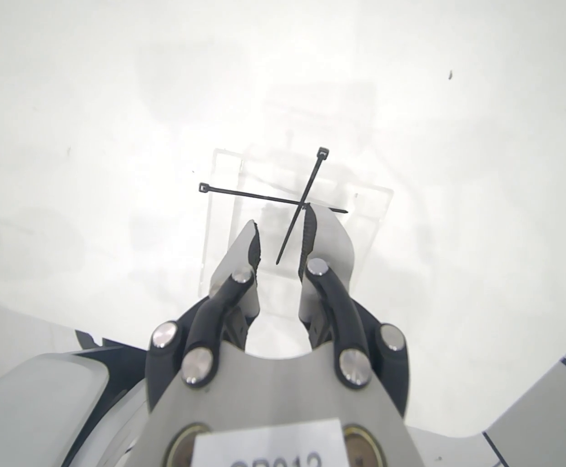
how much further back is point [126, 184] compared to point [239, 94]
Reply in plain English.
How much farther point [126, 184] is than point [239, 94] from the camera: 0.028 m.

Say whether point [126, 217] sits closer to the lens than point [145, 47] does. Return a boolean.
False

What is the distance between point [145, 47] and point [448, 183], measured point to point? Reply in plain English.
The distance separating point [145, 47] and point [448, 183] is roughly 0.211 m.

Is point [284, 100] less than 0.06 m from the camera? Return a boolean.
False

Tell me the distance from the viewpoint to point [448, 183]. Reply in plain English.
In this image, the depth of point [448, 183] is roughly 0.131 m.

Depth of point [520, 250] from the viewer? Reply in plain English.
The distance from the camera to point [520, 250] is 0.140 m.

